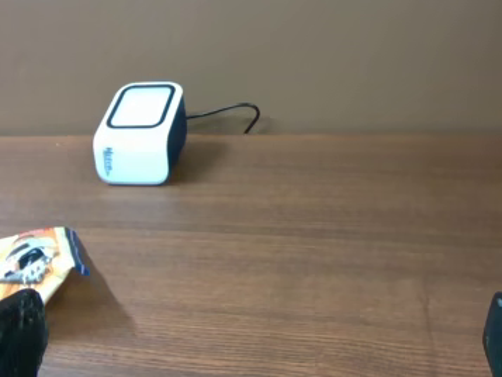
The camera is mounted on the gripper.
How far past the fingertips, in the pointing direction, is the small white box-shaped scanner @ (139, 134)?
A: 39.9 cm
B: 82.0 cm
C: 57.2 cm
A: 39.9 cm
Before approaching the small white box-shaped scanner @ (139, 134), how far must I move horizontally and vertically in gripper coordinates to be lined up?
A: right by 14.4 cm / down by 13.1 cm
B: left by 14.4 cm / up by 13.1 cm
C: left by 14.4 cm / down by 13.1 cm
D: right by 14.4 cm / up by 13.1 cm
C: left by 14.4 cm / down by 13.1 cm
